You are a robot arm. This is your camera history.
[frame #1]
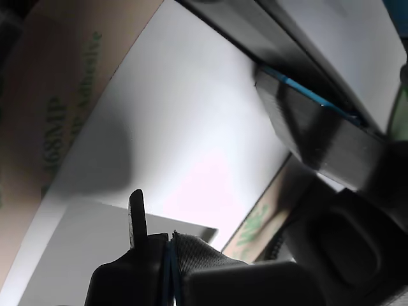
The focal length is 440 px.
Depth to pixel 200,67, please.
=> 13.6 cm
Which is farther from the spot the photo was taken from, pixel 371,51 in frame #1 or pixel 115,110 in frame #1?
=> pixel 371,51 in frame #1
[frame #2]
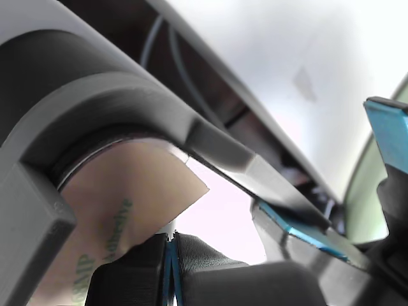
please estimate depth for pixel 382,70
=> 46.3 cm
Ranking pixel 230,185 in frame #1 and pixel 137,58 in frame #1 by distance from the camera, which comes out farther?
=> pixel 230,185 in frame #1
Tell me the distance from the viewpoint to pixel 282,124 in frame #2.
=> 36.7 cm
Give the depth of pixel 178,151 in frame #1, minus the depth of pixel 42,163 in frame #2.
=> 5.2 cm
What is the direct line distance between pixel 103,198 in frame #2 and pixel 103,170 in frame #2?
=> 0.8 cm
